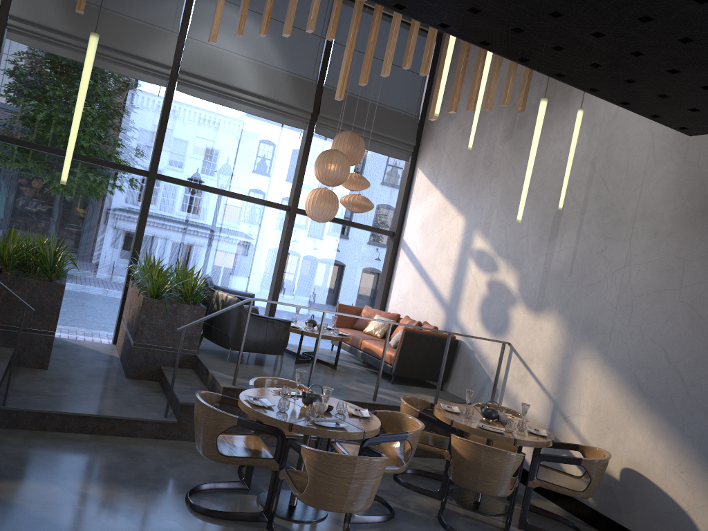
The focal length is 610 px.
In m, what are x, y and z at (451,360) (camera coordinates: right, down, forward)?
(1.26, 1.23, 7.92)

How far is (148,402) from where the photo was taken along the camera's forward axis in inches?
234

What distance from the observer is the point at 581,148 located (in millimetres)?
6692

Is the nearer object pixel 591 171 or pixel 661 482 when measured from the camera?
pixel 661 482

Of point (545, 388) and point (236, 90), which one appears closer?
point (545, 388)

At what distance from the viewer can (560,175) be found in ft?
22.7

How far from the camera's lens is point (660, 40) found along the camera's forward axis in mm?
932

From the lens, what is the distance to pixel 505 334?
722 centimetres

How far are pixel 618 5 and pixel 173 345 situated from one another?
6.56 meters

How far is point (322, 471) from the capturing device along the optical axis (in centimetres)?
369

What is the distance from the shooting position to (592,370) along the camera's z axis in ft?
19.6

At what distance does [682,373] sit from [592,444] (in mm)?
1154

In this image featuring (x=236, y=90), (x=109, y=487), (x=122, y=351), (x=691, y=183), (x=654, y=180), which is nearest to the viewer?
(x=109, y=487)

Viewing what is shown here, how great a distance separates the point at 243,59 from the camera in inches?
343

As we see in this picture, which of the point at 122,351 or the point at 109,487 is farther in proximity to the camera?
the point at 122,351

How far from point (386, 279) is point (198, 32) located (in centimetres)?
460

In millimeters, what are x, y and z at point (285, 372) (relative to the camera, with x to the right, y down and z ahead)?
(-778, 1220, 7004)

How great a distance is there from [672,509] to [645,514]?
27 centimetres

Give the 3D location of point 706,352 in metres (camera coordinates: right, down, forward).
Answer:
(2.86, 0.70, 4.98)

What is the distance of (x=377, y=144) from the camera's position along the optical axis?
9680mm

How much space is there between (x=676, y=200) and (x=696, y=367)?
150 centimetres

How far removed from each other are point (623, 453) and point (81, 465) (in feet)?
14.9

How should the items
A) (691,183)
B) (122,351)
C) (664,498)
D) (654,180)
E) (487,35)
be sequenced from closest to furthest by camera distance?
(487,35) → (664,498) → (691,183) → (654,180) → (122,351)
